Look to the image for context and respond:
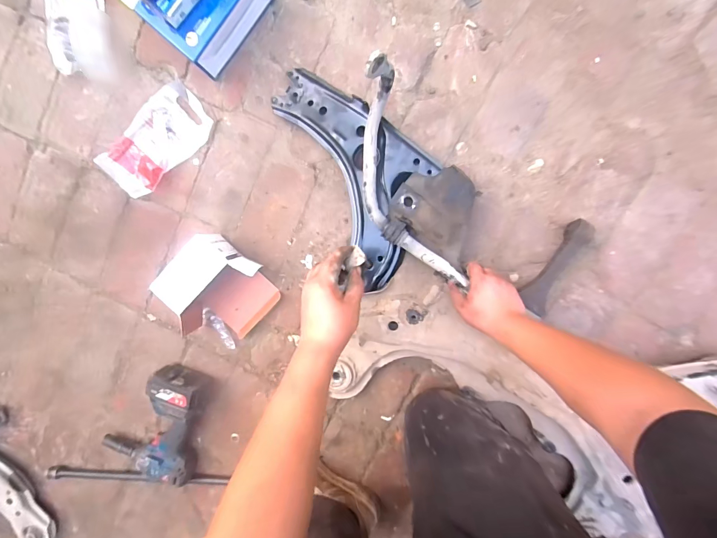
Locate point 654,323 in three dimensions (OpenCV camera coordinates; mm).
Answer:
(571, 106, 655)

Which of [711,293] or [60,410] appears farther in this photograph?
[60,410]

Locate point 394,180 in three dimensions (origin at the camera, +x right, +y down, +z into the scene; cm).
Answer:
(6.5, -16.0, 61.6)

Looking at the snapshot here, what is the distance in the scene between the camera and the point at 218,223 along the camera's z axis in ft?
2.343

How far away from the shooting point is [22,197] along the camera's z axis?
28.65 inches

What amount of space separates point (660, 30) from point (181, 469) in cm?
123.7

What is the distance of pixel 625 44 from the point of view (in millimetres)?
592

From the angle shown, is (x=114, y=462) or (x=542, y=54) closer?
(x=542, y=54)

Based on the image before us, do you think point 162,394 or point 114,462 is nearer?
point 162,394

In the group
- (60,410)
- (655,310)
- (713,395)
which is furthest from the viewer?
(60,410)

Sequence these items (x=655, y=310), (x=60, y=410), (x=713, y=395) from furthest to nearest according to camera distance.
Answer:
(x=60, y=410)
(x=655, y=310)
(x=713, y=395)

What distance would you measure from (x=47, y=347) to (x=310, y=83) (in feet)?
2.706

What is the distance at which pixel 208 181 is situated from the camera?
70.5 cm

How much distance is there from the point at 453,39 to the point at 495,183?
274 mm

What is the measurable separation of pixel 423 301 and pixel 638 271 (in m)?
0.405

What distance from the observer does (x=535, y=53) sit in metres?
0.621

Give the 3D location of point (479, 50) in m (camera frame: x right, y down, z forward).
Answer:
(0.222, -0.402, 0.623)

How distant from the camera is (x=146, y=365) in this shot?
75.2 cm

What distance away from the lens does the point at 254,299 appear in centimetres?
73.0

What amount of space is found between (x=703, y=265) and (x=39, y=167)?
1325 mm

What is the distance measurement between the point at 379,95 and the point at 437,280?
0.334 m

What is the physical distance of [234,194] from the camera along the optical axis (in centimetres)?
70.5

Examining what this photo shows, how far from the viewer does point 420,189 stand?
590 mm
